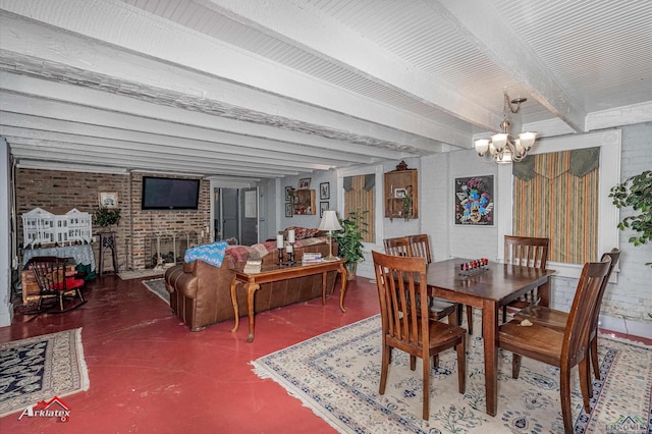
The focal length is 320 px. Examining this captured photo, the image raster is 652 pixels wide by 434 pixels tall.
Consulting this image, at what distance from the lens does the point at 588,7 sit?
173 cm

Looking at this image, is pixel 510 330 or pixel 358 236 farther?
pixel 358 236

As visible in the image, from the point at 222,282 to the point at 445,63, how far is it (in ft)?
10.0

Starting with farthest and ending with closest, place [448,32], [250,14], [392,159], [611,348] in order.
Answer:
[392,159], [611,348], [448,32], [250,14]

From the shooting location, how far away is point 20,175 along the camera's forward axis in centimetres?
588

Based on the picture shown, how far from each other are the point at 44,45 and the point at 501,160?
139 inches

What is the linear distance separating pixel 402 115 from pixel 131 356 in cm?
359

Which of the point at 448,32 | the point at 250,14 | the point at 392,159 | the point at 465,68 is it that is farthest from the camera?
the point at 392,159

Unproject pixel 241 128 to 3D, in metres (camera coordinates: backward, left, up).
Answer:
(-3.54, 0.93, 0.97)

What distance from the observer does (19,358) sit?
2920 millimetres

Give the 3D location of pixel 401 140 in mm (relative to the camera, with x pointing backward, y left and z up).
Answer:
(-4285, -1014, 1028)

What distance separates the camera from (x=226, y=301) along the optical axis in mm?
3715

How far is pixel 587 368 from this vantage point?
2.13m

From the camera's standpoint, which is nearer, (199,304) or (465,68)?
(465,68)

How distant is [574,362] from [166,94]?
10.9 feet

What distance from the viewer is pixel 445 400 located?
2.28 metres

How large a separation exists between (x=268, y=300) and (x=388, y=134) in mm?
2615

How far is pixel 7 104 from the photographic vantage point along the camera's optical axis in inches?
107

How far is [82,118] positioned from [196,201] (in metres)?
5.10

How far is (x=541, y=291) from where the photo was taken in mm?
2994

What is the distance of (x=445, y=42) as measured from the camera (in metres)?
2.06

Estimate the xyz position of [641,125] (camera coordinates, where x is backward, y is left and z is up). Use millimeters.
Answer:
(-3412, -3354, 970)
